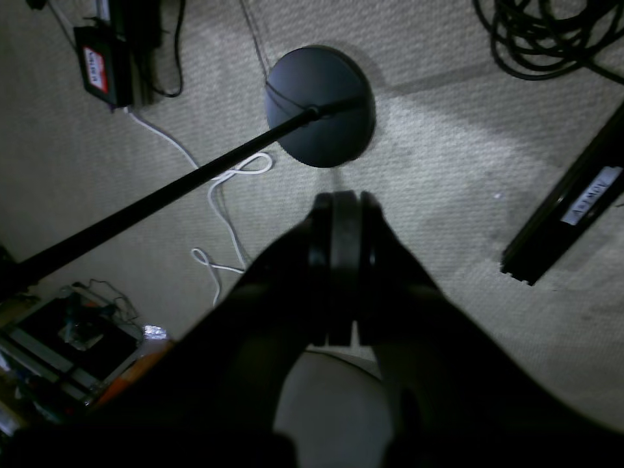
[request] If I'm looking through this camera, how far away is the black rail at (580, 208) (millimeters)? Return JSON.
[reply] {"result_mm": 172}
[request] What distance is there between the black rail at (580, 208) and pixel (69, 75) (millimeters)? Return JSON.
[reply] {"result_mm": 406}
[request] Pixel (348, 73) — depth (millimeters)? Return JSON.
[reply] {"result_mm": 208}
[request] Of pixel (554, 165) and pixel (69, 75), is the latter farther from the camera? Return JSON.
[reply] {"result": true}
